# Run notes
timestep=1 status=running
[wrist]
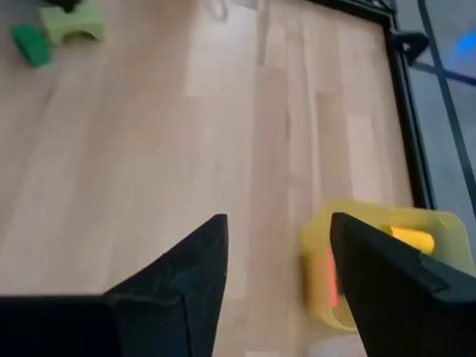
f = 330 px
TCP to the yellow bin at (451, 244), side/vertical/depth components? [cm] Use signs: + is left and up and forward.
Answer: -23.3, -15.1, 23.7
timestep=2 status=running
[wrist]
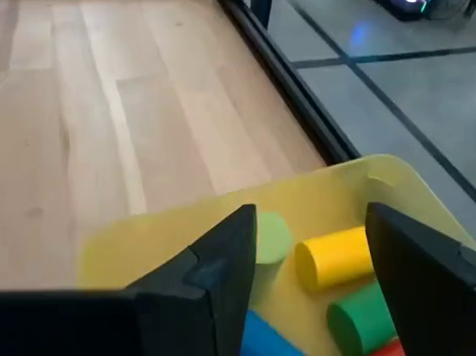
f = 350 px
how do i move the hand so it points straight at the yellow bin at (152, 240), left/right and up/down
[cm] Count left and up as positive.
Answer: 7.1, -3.5
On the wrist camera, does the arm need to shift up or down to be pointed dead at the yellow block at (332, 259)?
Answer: down
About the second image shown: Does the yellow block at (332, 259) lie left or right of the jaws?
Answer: right
